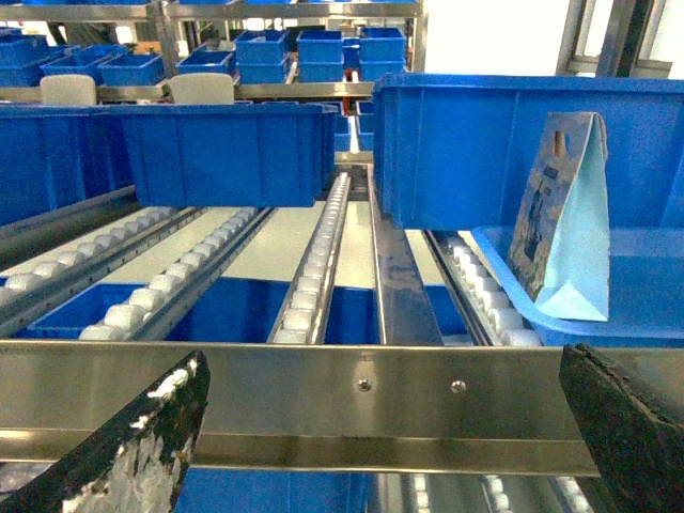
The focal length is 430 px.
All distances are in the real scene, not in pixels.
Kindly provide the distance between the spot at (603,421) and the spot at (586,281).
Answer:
Best guess: 10.8 inches.
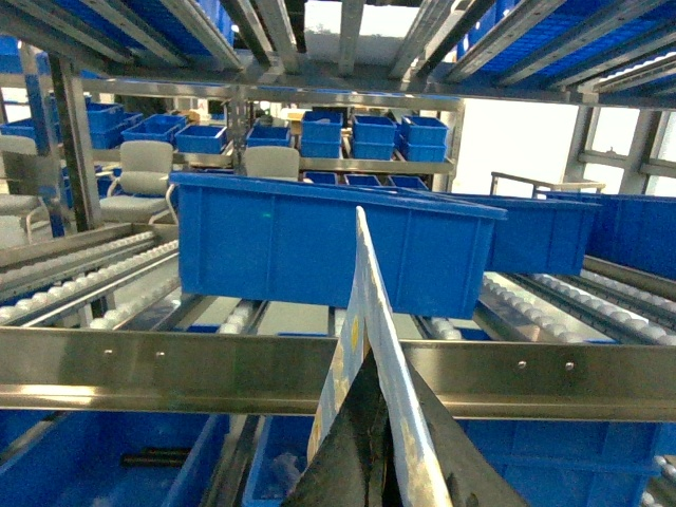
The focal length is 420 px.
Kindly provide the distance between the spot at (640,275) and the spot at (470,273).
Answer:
Best guess: 23.5 inches.
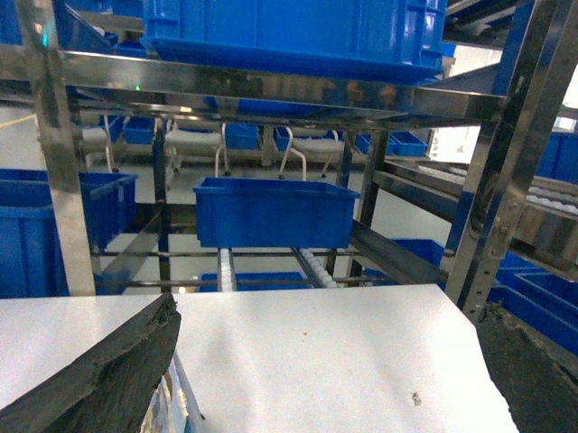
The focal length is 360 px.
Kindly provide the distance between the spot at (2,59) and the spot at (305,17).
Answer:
Best guess: 14.6 inches.
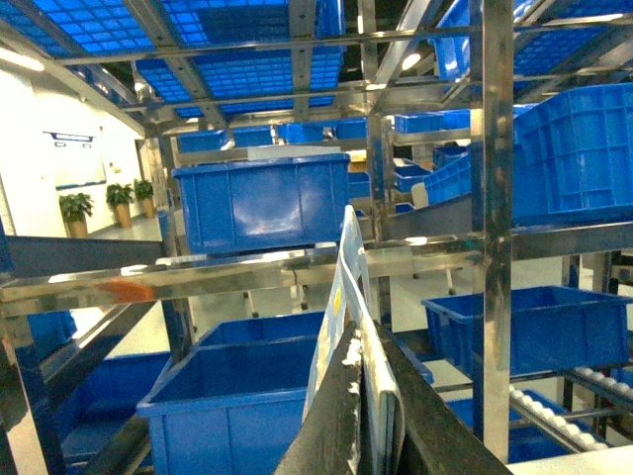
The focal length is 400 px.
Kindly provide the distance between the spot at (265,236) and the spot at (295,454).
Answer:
Best guess: 29.1 inches.
